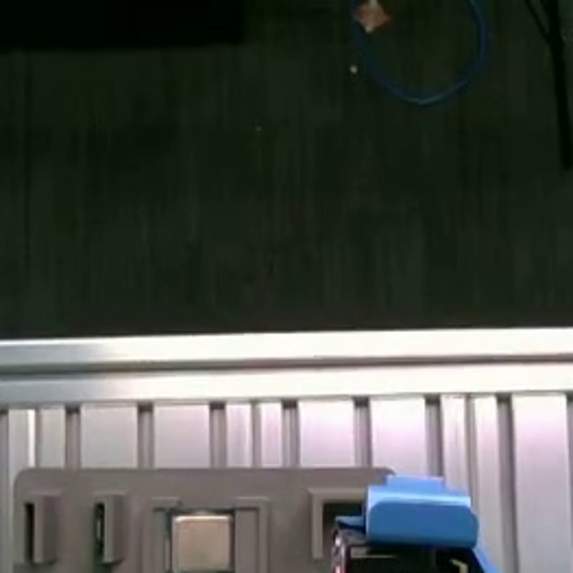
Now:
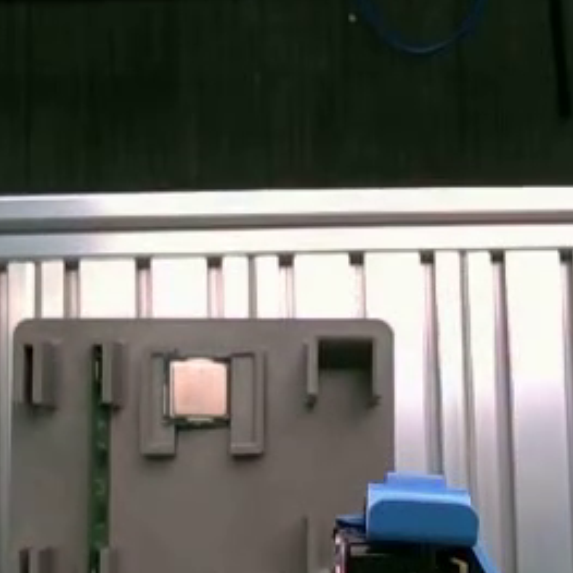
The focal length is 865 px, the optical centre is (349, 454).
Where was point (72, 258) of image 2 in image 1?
[74, 403]
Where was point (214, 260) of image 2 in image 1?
[217, 406]
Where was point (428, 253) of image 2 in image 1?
[433, 397]
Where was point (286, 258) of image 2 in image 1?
[290, 404]
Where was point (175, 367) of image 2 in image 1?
[178, 521]
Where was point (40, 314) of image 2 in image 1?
[41, 463]
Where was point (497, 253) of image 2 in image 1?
[504, 397]
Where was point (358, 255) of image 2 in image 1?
[363, 401]
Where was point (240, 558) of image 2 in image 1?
out of view
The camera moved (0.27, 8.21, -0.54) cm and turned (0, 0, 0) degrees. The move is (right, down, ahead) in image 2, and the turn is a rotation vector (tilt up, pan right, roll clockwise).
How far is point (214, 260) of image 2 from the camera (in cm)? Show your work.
Match in image 1: (217, 406)
Lens distortion: small
With the camera's turn undone = (217, 406) rotated by (0, 0, 0) degrees = (217, 406)
Shift in y = 406 − 260 = 146 px
Pixels from centre = 406 − 454 = -48 px
Depth = (focal length × move down − pixels from centre × move ahead) ÷ shift = (865 × 8.21 − (-48) × (-0.54)) ÷ 146 = (7101.65 − 25.92) ÷ 146 = 7075.73 ÷ 146 = 48.5 cm
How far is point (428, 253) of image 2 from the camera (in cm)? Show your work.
Match in image 1: (433, 397)
Lens distortion: small
With the camera's turn undone = (433, 397) rotated by (0, 0, 0) degrees = (433, 397)
Shift in y = 397 − 253 = 144 px
Pixels from centre = 397 − 454 = -57 px
Depth = (focal length × move down − pixels from centre × move ahead) ÷ shift = (865 × 8.21 − (-57) × (-0.54)) ÷ 144 = (7101.65 − 30.78) ÷ 144 = 7070.87 ÷ 144 = 49.1 cm
